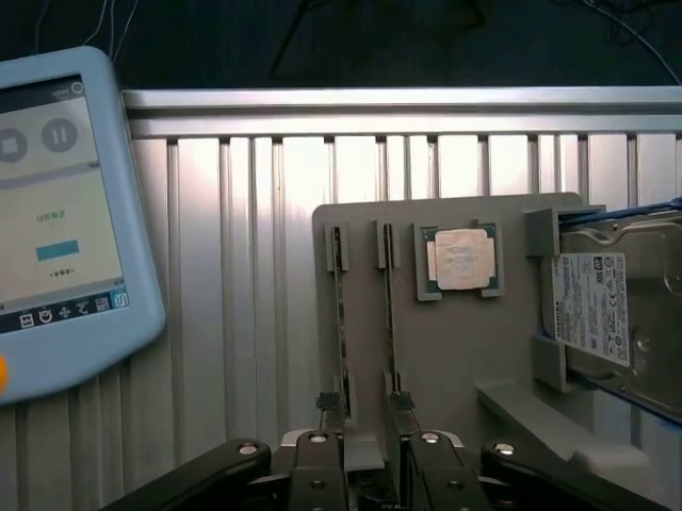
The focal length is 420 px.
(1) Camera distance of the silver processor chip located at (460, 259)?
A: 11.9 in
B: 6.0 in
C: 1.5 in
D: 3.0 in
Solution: A
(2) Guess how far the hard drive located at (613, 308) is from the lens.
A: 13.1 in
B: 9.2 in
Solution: B
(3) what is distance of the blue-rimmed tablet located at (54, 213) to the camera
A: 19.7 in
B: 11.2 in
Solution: B
